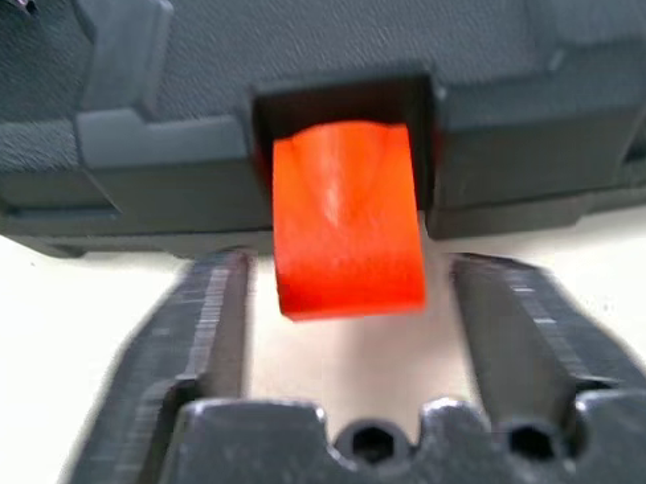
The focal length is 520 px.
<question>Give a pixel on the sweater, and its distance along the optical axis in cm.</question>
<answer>no sweater in this image</answer>
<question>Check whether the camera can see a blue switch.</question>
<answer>nope</answer>
